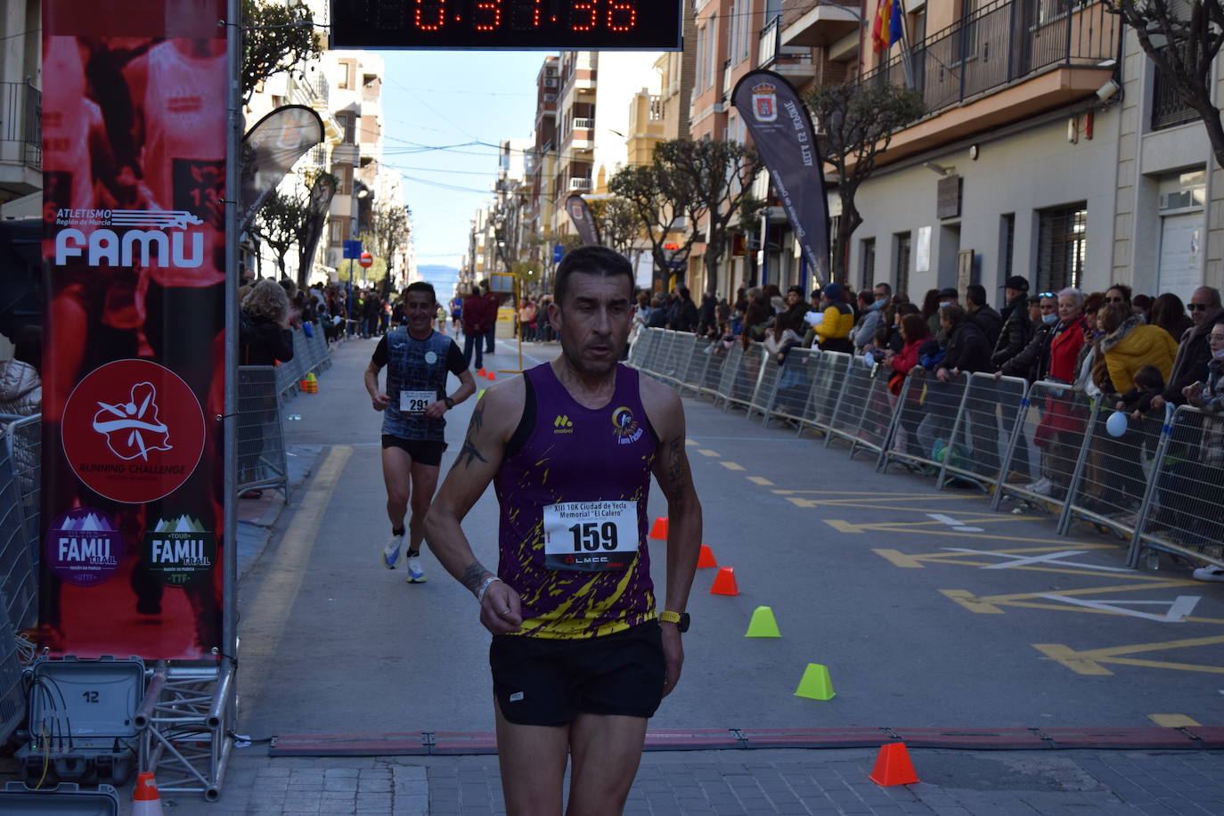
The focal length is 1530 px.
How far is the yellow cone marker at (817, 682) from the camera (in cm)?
658.6
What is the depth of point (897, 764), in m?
5.422
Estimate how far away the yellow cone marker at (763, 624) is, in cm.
778.5
